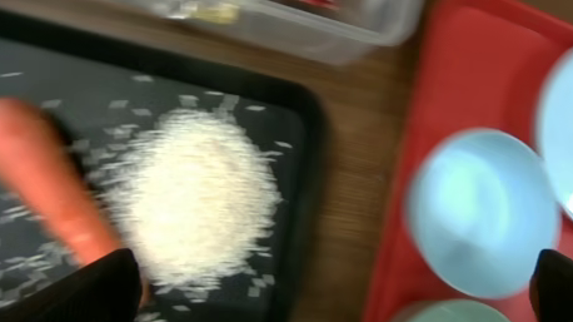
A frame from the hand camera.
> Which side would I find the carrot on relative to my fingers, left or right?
Left.
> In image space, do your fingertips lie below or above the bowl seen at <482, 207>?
Below.
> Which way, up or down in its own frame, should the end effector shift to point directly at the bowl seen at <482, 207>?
Down.
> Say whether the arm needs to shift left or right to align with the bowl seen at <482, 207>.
Right.
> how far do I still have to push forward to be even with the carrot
About 12.9 centimetres.
